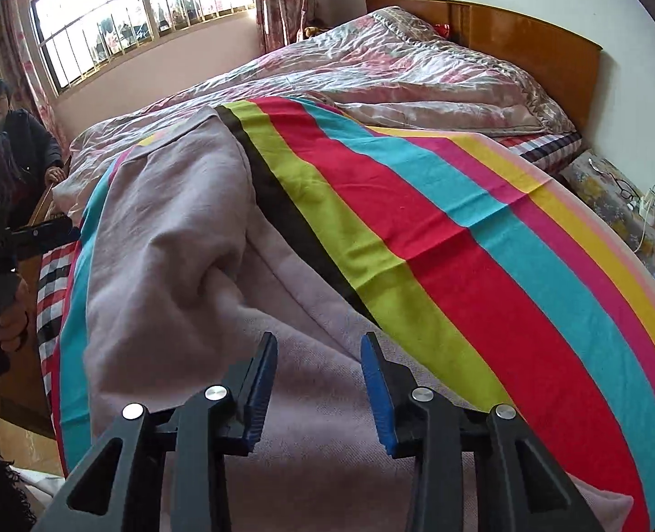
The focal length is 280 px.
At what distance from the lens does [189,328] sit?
150 millimetres

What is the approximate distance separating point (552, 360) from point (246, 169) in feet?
0.962

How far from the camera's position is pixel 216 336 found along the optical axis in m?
0.151

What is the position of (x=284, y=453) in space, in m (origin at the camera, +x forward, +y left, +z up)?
(0.104, 0.018, -0.083)

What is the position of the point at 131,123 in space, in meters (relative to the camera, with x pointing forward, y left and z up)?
(0.889, 0.849, 0.632)

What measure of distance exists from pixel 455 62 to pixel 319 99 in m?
0.732

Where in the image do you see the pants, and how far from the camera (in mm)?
[170, 254], 162 mm

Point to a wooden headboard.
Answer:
(543, 49)

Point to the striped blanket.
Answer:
[475, 245]

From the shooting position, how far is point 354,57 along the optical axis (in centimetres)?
110.0

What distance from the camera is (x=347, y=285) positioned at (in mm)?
181

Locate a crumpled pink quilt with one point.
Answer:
[384,72]

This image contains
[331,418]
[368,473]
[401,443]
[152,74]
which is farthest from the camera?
[152,74]

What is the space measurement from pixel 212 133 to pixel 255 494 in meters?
0.321

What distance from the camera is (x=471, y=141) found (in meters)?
0.295

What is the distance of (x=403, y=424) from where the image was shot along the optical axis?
0.224 ft

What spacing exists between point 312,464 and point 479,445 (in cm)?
7.3

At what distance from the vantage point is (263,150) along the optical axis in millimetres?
289

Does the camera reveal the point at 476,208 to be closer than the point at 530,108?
Yes

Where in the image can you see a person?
(1, 163)

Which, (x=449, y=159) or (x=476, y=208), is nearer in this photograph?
(x=476, y=208)

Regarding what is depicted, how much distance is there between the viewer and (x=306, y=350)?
13.9 centimetres
